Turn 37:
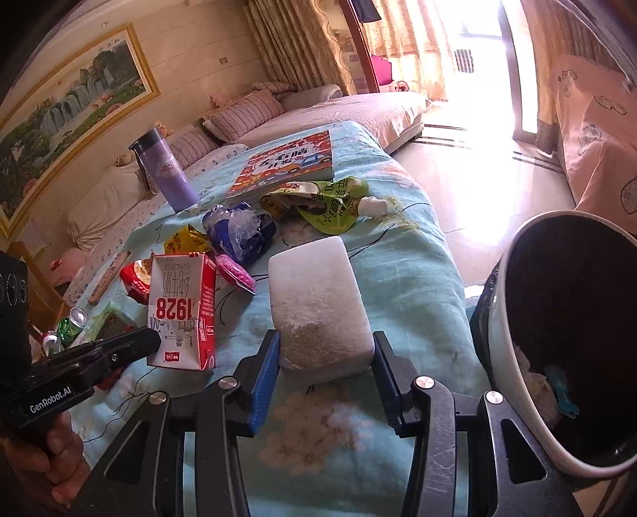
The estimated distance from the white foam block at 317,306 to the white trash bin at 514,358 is 0.10 metres.
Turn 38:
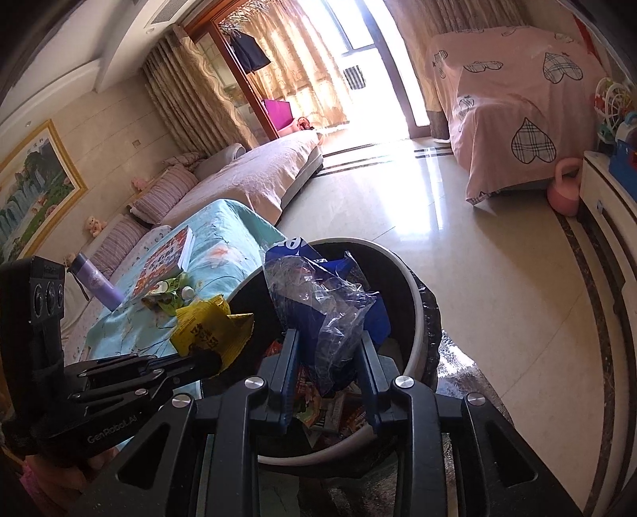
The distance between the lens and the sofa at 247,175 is 1.30 metres.
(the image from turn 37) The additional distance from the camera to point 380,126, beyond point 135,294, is 0.92 metres.
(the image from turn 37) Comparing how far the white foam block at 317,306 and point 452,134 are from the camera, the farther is point 452,134.
